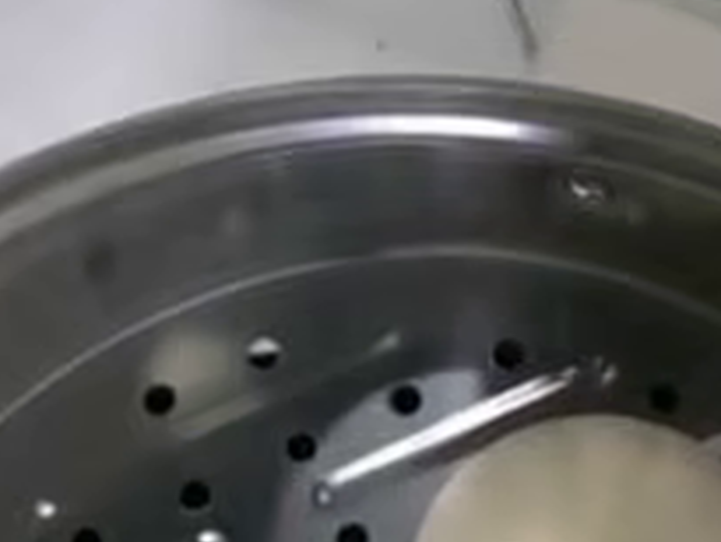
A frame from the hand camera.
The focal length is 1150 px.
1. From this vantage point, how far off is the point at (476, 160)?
~8.0 inches.
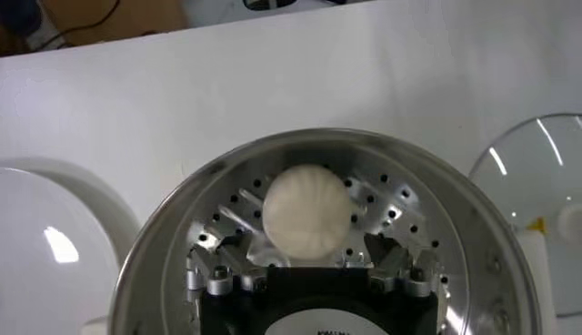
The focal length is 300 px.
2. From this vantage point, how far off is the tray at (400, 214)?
~10.6 inches.
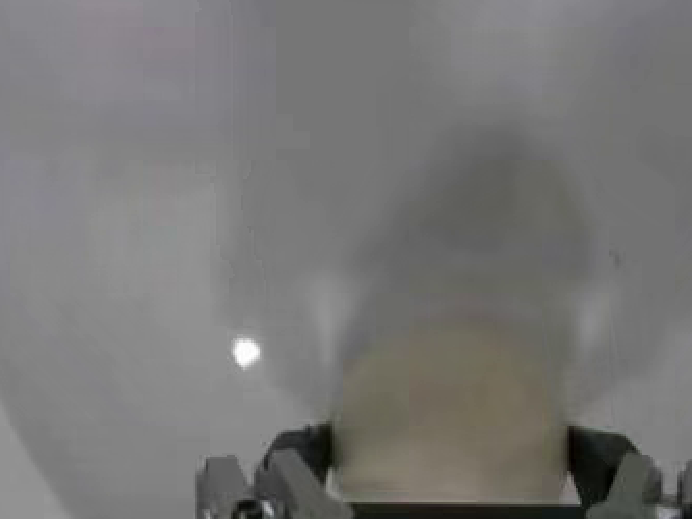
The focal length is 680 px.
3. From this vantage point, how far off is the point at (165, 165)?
~8.9 inches.
